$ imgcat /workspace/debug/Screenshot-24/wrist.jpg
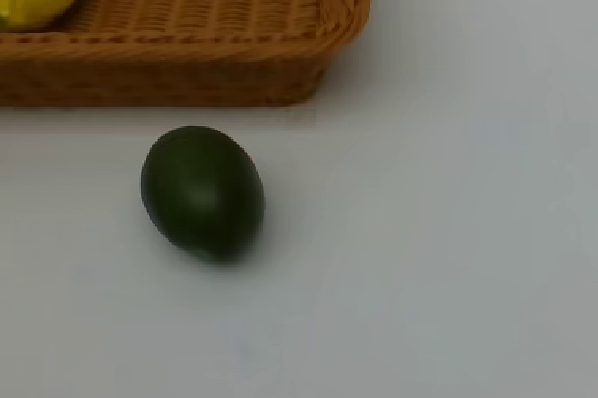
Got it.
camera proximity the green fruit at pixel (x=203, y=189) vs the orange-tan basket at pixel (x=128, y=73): The green fruit
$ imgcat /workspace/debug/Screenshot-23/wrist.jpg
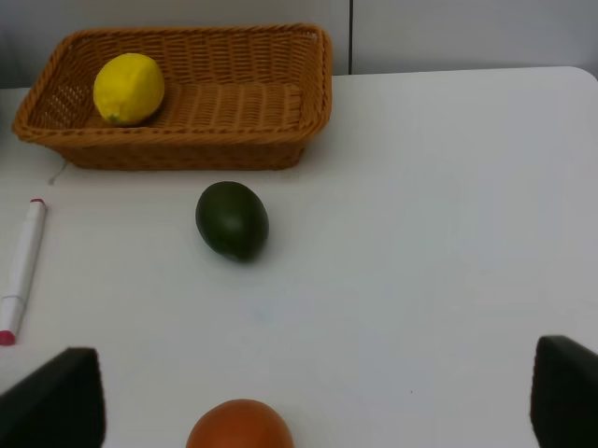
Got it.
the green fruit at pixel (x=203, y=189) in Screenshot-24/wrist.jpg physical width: 2.7 inches
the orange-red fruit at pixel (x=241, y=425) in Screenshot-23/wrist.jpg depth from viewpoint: 13.2 inches
